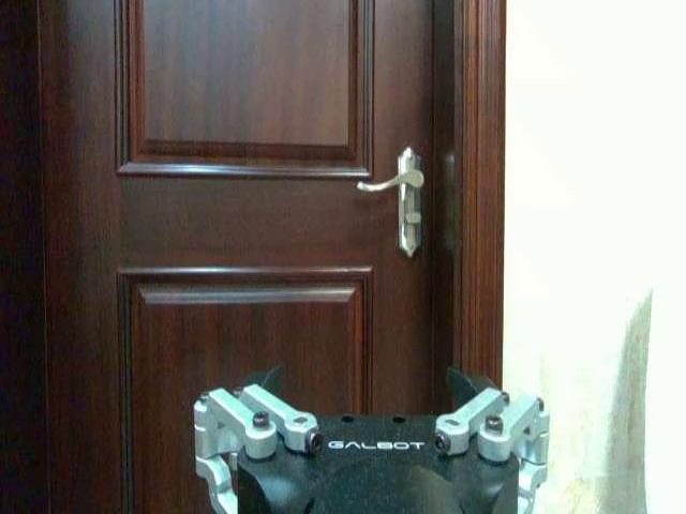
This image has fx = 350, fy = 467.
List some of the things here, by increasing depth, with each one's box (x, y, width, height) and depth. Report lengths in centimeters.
1. silver door handle: [357, 147, 67, 111], 59.8 cm
2. brown wooden door: [41, 0, 418, 512], 60.5 cm

